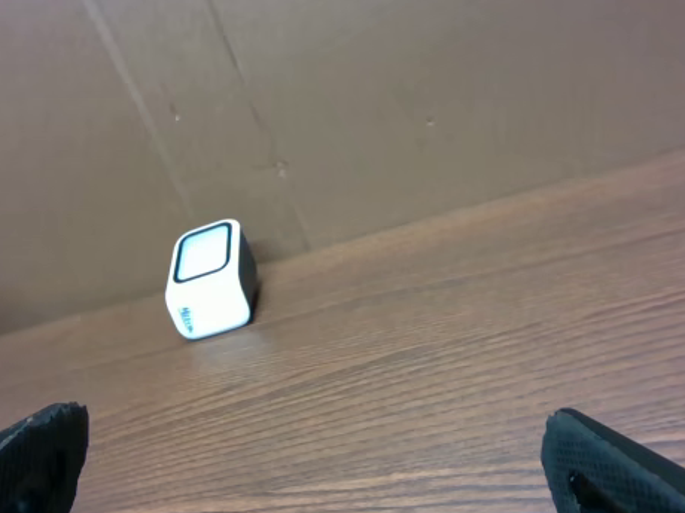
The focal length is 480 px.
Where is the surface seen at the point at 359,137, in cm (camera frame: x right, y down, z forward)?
(2.0, -14.3, 58.2)

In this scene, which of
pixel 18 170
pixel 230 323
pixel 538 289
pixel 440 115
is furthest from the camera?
pixel 18 170

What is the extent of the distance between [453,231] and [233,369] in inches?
11.55

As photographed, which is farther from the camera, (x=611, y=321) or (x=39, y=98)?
(x=39, y=98)

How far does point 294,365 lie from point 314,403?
0.061 meters

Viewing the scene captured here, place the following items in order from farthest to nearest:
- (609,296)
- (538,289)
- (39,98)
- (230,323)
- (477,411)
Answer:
(39,98), (230,323), (538,289), (609,296), (477,411)

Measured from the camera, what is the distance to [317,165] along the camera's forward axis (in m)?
0.604

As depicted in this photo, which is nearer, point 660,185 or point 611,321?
point 611,321

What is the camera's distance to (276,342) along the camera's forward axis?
0.483 metres

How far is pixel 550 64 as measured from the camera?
0.525m

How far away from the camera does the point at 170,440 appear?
1.316 ft

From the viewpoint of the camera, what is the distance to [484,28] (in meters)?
0.514

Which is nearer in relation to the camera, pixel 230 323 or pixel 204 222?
pixel 230 323

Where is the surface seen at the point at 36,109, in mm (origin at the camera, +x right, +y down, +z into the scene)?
(-402, -193, 605)

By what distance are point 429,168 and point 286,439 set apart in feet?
1.203

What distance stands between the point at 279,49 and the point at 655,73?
403mm

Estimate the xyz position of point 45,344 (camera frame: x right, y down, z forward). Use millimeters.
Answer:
(-436, 129, 681)

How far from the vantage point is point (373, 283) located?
52.3 centimetres

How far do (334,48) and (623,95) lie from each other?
317mm

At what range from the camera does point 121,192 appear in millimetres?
650

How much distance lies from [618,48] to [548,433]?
1.782ft

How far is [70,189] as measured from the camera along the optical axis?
65.7 cm

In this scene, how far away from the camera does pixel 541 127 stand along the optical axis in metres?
0.557
